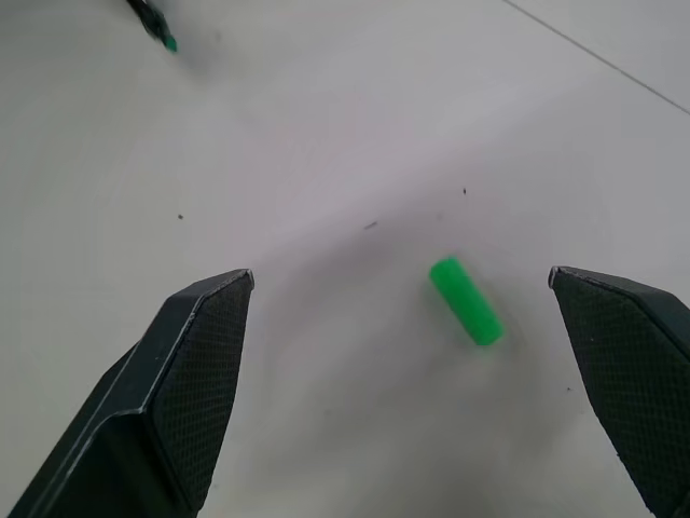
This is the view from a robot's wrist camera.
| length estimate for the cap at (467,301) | 3 cm |
